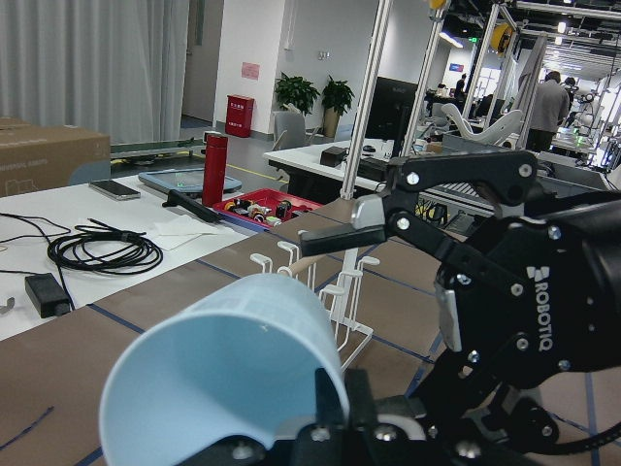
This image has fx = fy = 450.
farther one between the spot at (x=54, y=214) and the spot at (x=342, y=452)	spot at (x=54, y=214)
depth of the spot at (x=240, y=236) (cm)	123.2
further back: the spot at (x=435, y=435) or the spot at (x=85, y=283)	spot at (x=85, y=283)
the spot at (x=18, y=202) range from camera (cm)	118.8
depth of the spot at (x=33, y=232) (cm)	104.5
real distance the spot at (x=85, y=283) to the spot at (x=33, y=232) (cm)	27.9
